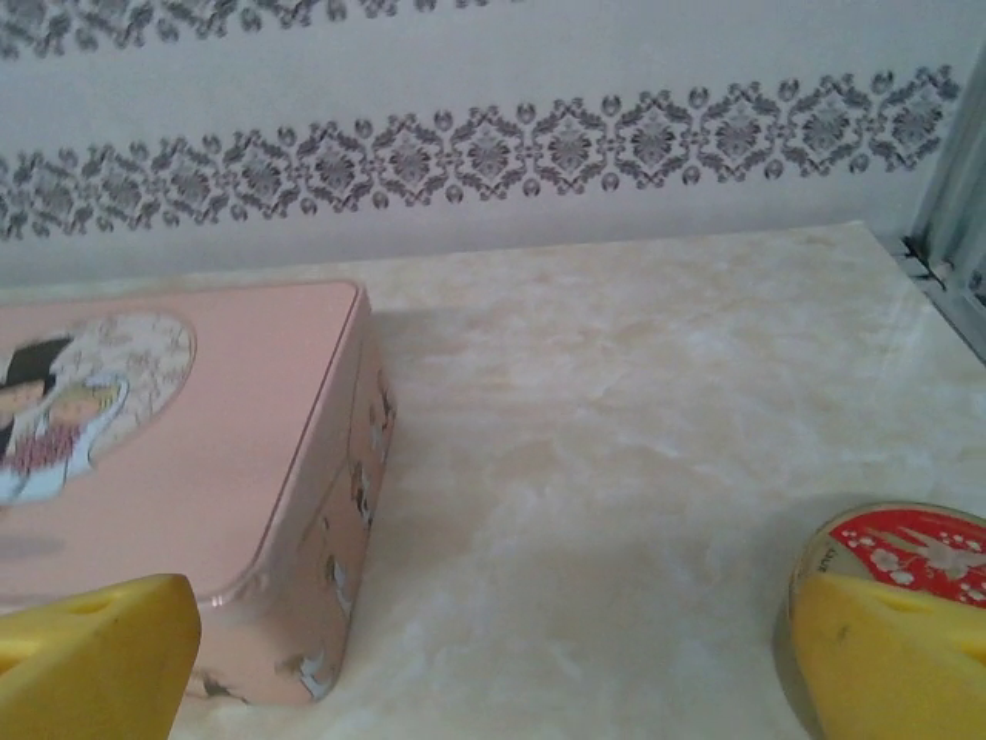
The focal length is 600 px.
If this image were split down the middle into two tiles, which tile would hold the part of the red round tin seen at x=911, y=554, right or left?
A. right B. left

A

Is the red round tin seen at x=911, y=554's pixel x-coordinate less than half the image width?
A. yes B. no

B

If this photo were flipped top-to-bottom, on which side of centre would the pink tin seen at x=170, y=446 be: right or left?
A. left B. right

A

